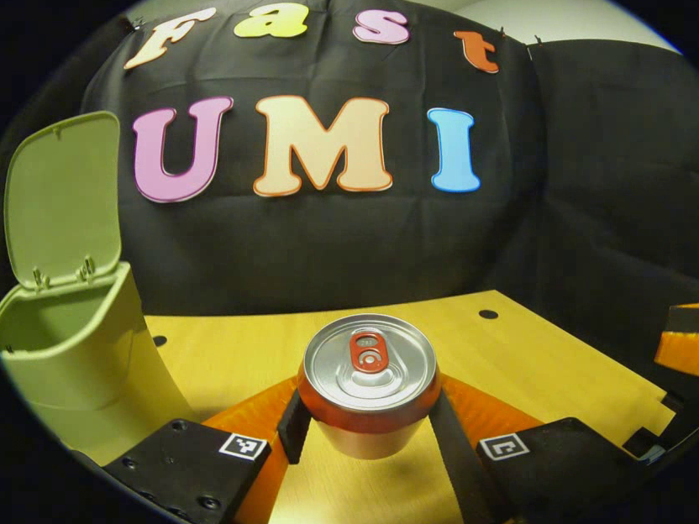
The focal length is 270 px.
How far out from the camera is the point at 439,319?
1.985 ft

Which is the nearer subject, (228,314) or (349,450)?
(349,450)

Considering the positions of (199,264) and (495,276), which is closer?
(199,264)

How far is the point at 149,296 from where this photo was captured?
0.613 meters

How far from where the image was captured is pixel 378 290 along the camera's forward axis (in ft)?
2.415

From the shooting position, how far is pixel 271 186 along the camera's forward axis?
59.6 centimetres

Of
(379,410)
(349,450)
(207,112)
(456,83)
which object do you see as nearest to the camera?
(379,410)

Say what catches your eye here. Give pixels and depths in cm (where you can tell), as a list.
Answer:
- pop can (369,382): 10.4 cm
- wooden desktop (534,365): 38.7 cm
- green garbage bin (76,348)

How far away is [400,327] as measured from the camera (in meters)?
0.124

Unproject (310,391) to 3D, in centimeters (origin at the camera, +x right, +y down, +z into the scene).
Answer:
(-1.9, 6.6, 10.7)

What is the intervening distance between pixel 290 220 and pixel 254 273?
17.9 centimetres

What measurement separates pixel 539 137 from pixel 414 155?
1.454ft

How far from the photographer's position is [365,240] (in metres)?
0.677

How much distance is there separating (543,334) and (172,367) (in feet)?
2.620

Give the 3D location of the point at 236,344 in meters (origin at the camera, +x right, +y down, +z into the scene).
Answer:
(-0.237, 0.193, 0.494)

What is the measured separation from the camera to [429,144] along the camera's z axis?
625mm

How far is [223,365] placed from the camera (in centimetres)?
42.2

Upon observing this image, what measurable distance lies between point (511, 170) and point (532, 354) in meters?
0.569
